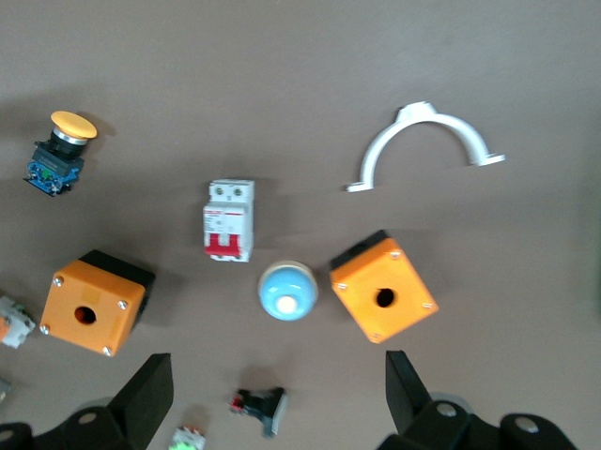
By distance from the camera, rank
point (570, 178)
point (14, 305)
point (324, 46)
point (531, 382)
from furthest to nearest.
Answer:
point (531, 382) → point (14, 305) → point (570, 178) → point (324, 46)

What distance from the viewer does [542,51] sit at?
0.341m

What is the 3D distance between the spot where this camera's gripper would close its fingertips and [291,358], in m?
0.298

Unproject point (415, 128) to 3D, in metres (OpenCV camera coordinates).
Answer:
(0.113, -0.098, 0.363)

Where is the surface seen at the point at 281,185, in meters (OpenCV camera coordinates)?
(-0.023, -0.043, 0.381)

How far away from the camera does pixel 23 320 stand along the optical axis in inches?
16.07

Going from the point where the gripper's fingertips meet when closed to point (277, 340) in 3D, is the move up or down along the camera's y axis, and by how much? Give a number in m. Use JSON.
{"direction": "down", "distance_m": 0.078}

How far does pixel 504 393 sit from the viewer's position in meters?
0.456

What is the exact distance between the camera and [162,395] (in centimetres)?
14.0

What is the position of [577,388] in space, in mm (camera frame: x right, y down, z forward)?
(346, 204, 452)

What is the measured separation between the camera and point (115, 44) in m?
0.343

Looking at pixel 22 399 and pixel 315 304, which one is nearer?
pixel 315 304

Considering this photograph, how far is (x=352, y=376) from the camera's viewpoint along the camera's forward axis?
1.478 ft

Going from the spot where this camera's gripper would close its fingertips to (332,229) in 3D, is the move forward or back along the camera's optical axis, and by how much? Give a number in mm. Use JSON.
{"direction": "forward", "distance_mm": 231}

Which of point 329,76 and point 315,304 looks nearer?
point 329,76

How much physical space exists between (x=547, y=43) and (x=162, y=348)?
1.718 ft

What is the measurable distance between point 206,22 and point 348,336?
1.200ft

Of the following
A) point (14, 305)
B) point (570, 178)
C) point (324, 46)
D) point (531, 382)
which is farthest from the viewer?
point (531, 382)

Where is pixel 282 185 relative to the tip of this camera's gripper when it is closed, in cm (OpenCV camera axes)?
(-1.1, -10.3, 21.8)

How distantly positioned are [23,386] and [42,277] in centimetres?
16.5

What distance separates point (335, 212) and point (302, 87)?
0.130 m

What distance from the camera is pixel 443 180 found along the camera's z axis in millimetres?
378

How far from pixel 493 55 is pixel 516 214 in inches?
6.43

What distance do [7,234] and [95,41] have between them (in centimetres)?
23.4

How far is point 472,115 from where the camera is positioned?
0.358 m

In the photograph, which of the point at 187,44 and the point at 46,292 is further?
the point at 46,292

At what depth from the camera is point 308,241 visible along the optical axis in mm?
399
